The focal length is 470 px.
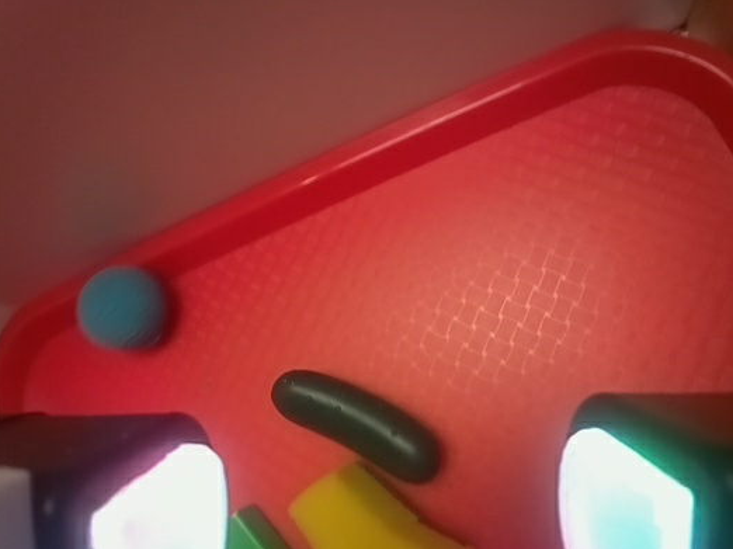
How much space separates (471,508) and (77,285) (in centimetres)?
22.0

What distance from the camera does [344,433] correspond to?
185 mm

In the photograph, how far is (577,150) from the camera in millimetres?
196

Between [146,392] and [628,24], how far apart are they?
0.928ft

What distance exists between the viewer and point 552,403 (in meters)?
0.180

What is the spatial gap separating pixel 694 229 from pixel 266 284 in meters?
0.187

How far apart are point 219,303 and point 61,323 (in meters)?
0.099

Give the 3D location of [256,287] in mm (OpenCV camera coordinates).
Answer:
(-53, 6, 225)

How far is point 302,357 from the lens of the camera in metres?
0.212

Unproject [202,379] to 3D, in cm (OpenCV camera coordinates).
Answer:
(-7.9, 5.1, 22.4)

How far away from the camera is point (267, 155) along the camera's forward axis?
0.204 m

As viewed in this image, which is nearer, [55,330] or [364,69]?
[364,69]

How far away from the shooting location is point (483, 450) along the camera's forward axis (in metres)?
0.184

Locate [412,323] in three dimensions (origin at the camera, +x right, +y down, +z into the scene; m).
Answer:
(0.020, 0.021, 0.201)

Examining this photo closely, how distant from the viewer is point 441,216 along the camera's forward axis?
0.678 feet

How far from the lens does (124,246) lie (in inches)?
9.15

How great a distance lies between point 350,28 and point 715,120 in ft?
0.507

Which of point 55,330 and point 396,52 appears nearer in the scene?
point 396,52

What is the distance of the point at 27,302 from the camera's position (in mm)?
247

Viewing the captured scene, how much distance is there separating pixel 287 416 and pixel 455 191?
0.402ft
